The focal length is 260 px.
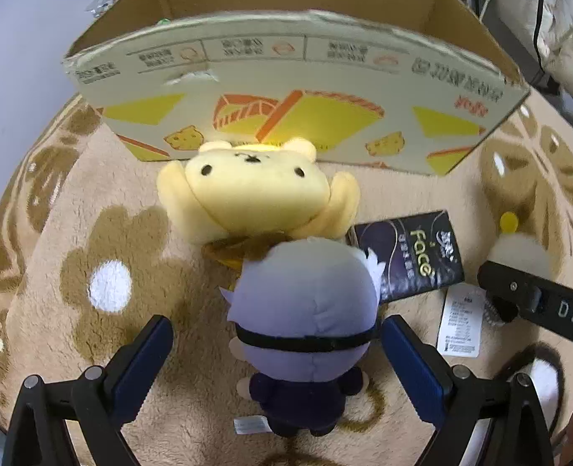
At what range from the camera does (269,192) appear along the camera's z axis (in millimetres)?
124

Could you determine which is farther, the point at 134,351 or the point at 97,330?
the point at 97,330

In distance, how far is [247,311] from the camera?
107mm

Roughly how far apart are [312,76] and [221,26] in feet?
0.152

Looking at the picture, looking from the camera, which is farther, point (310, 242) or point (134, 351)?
point (310, 242)

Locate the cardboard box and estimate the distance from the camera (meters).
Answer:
(302,83), 0.106 meters

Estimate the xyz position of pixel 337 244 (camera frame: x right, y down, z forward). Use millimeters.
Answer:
(24, 5, 120)

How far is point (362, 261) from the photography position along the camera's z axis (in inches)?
4.68

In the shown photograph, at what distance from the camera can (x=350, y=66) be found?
92 millimetres

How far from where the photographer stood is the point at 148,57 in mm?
81

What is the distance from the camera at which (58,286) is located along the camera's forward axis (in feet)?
0.444

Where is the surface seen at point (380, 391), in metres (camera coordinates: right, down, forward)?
(0.057, 0.094, 0.126)

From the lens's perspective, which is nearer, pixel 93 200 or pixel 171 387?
pixel 171 387

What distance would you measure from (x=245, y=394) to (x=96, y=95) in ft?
0.605

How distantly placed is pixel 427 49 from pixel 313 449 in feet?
0.689

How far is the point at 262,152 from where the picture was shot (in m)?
0.139

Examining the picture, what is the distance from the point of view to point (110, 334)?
12.8 centimetres

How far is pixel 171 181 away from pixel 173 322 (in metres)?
0.081

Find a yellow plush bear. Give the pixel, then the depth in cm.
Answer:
[256,192], 12.3 cm
